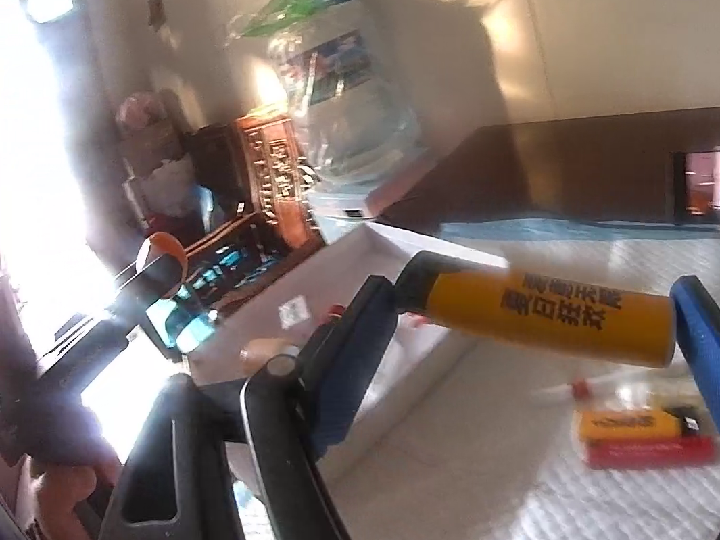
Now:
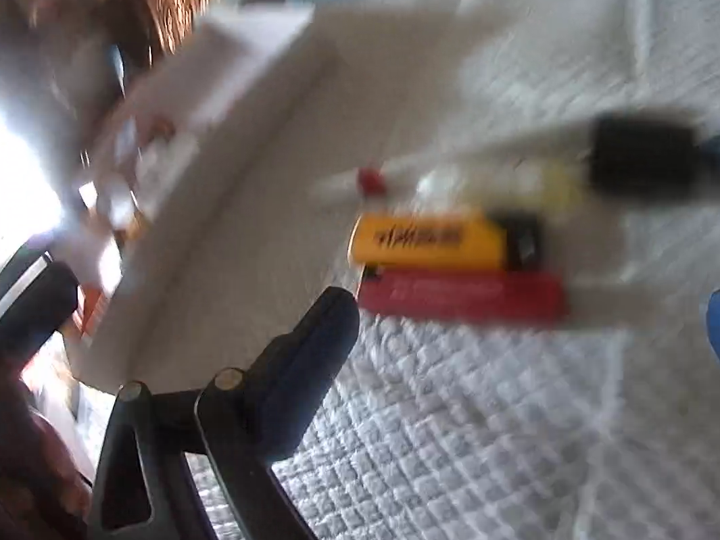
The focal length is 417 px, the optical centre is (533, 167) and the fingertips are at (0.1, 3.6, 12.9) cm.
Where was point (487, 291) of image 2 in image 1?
[670, 448]
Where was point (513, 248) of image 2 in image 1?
[683, 424]
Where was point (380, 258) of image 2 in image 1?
[600, 436]
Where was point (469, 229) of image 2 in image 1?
[656, 416]
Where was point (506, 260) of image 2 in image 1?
[681, 431]
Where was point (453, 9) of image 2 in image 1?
[605, 265]
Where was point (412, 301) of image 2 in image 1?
[622, 458]
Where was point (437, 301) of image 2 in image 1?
[639, 457]
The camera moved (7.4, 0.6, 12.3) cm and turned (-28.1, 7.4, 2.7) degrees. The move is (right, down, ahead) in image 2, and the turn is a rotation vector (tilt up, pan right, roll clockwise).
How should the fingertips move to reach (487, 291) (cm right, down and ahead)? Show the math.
Same point in image 1: (670, 448)
Lens distortion: too large to triangulate
Depth by eye ≈ 13.5 cm
Right of the camera = (x - centre x) × depth / focal length = (487 - 533) × 13.5 / 417 = -1.5 cm
Down from the camera = (y - centre y) × depth / focal length = (291 - 167) × 13.5 / 417 = 4.0 cm
Offset = (right, down, depth) - fingertips = (-1.5, 4.0, 13.5) - (0.1, 3.6, 12.9) = (-1.6, 0.4, 0.6) cm
Between the fingers? yes
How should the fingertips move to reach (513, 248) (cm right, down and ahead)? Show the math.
Same point in image 1: (683, 424)
Lens distortion: too large to triangulate
Depth by eye ≈ 14.3 cm
Right of the camera = (x - centre x) × depth / focal length = (513 - 533) × 14.3 / 417 = -0.7 cm
Down from the camera = (y - centre y) × depth / focal length = (248 - 167) × 14.3 / 417 = 2.8 cm
Offset = (right, down, depth) - fingertips = (-0.7, 2.8, 14.3) - (0.1, 3.6, 12.9) = (-0.8, -0.8, 1.4) cm
Between the fingers? no
